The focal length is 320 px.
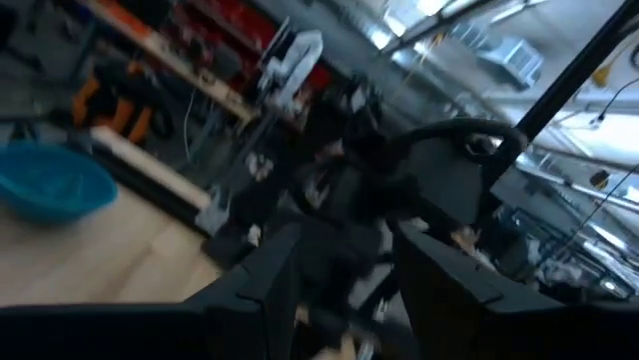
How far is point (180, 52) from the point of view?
2.876 meters

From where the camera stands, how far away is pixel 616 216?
14.545ft

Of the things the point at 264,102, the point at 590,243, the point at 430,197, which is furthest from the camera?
the point at 590,243

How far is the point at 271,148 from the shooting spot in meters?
3.347

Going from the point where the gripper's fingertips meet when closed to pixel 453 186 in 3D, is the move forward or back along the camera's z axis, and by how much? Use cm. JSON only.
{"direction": "forward", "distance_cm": 10.0}

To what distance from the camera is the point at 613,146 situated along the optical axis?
12.990 feet

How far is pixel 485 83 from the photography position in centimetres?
472.0

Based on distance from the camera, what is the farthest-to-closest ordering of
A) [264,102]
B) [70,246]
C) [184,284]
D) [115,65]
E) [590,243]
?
[590,243], [264,102], [115,65], [184,284], [70,246]

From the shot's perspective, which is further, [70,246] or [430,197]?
[70,246]

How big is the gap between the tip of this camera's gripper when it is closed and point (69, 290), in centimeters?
47.3

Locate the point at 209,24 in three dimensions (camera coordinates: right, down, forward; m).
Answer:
(-1.332, -1.872, 3.795)

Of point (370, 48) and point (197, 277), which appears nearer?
point (197, 277)

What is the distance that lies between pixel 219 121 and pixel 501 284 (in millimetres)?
3451

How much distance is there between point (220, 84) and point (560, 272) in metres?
5.106

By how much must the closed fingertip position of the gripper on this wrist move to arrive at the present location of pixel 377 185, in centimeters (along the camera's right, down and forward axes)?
(2.9, -1.7, 11.9)

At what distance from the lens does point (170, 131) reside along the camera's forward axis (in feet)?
9.926

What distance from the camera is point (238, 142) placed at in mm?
3830

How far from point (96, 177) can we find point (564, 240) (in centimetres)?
576.2

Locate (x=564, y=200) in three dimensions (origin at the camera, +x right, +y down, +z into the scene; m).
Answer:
(3.682, 0.263, 4.852)

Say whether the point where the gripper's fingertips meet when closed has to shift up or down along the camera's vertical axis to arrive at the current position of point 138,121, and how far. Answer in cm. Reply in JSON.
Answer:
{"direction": "up", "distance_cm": 49.9}

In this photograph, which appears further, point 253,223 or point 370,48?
point 370,48

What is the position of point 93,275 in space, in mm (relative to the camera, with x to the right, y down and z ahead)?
(-326, 132, 457)

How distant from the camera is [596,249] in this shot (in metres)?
4.442

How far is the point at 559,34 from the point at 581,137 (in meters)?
1.462

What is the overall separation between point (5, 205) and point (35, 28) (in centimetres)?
383.2

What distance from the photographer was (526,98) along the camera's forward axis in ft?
15.106

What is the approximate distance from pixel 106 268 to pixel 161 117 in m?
2.590
